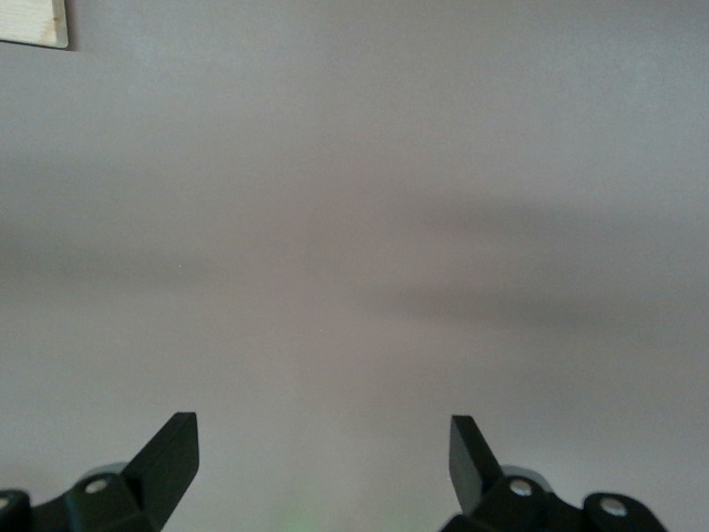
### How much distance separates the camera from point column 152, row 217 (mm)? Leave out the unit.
444

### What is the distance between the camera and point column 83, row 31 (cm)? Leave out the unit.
38.7

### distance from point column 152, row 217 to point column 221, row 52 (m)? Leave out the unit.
0.178

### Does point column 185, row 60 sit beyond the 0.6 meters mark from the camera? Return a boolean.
false

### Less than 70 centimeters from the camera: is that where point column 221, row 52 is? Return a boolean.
true

